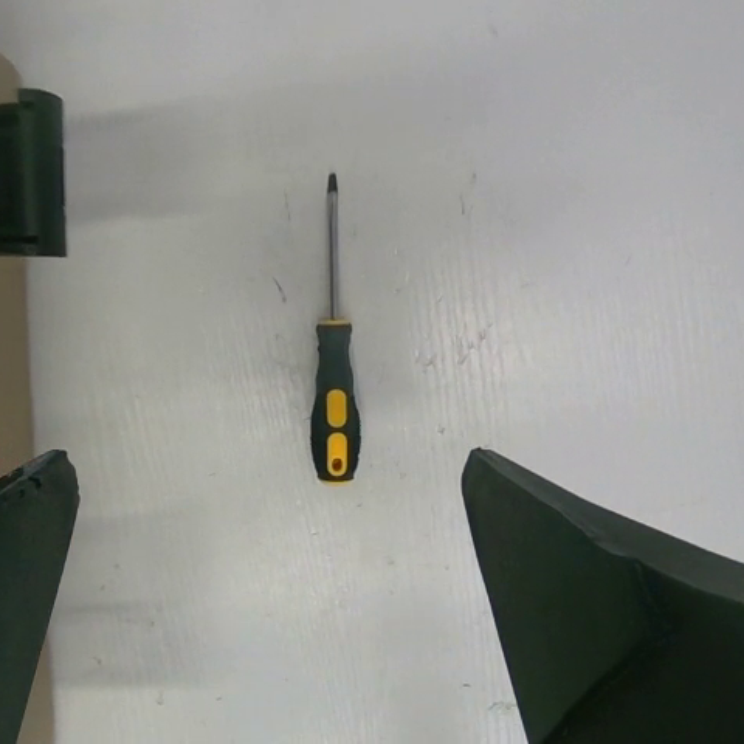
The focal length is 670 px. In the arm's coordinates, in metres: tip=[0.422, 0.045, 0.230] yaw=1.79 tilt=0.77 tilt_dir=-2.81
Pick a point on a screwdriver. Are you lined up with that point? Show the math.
Screwdriver: at (337, 433)
Spot straight below the gripper: (317, 367)
Offset right in the picture ~ 0.010 m
Offset up in the picture ~ -0.032 m
Picture right, in the arm's axes = (cos(yaw), sin(yaw)) = (cos(1.79), sin(1.79)) = (-0.217, 0.976)
Picture up, in the arm's axes = (-sin(yaw), cos(yaw)) = (-0.976, -0.217)
Move = offset right * picture right + offset up * picture up = 0.010 * (-0.217, 0.976) + (-0.032) * (-0.976, -0.217) = (0.029, 0.017) m
Target = tip + move = (0.422, 0.045) + (0.029, 0.017) = (0.451, 0.062) m
Length of the move = sqrt(0.029**2 + 0.017**2) = 0.034 m
Lined up (within 0.02 m)? 0.034 >= 0.02, so no
